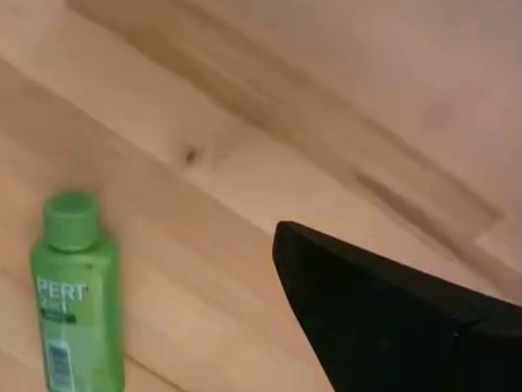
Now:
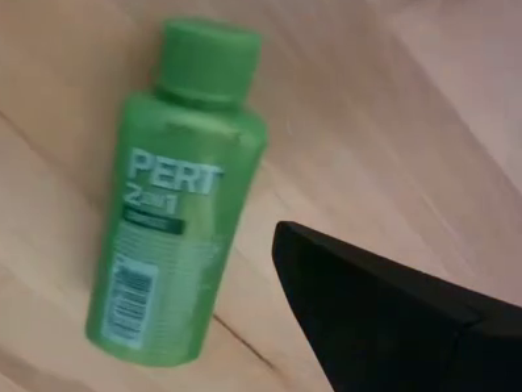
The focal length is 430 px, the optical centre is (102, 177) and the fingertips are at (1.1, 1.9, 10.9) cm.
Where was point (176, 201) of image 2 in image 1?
[66, 305]
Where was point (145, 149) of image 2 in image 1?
[43, 277]
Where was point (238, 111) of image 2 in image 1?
[94, 247]
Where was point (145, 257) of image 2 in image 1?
[59, 338]
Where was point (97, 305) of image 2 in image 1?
[46, 368]
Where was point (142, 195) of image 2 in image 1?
[48, 302]
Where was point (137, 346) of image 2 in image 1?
out of view
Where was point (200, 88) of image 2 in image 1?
[64, 244]
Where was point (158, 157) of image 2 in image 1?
[50, 281]
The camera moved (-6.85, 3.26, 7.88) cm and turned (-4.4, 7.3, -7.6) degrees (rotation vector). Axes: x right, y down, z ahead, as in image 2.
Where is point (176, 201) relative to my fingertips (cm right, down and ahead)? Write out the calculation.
Same point in image 1: (66, 305)
Lens distortion: small
Without the rotation = (66, 305) rotated by (4.4, -7.3, 7.6) degrees = (-3, 263)
Parallax in x = -3 - 176 = -179 px
Pixels from centre = -3 - 102 = -105 px
Depth = (focal length · move right - pixels from centre · move ahead) / parallax = (430 · (-6.85) - (-105) · 7.88) / (-179) = (-2945.5 - (-827.4)) / (-179) = -2118.1 / (-179) = 11.8 cm
Right of the camera = (x - centre x) · depth / focal length = (176 - 102) · 11.8 / 430 = 2.0 cm
Down from the camera = (y - centre y) · depth / focal length = (201 - 177) · 11.8 / 430 = 0.7 cm
Offset = (right, down, depth) - fingertips = (2.0, 0.7, 11.8) - (1.1, 1.9, 10.9) = (0.9, -1.2, 0.9) cm
Between the fingers? maybe
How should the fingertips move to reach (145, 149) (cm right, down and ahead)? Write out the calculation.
Same point in image 1: (43, 277)
Lens distortion: small
Without the rotation = (43, 277) rotated by (4.4, -7.3, 7.6) degrees = (-24, 233)
Parallax in x = -24 - 145 = -169 px
Pixels from centre = -24 - 102 = -126 px
Depth = (focal length · move right - pixels from centre · move ahead) / parallax = (430 · (-6.85) - (-126) · 7.88) / (-169) = (-2945.5 - (-992.88)) / (-169) = -1952.62 / (-169) = 11.6 cm
Right of the camera = (x - centre x) · depth / focal length = (145 - 102) · 11.6 / 430 = 1.2 cm
Down from the camera = (y - centre y) · depth / focal length = (149 - 177) · 11.6 / 430 = -0.8 cm
Offset = (right, down, depth) - fingertips = (1.2, -0.8, 11.6) - (1.1, 1.9, 10.9) = (0.1, -2.7, 0.7) cm
Between the fingers? no
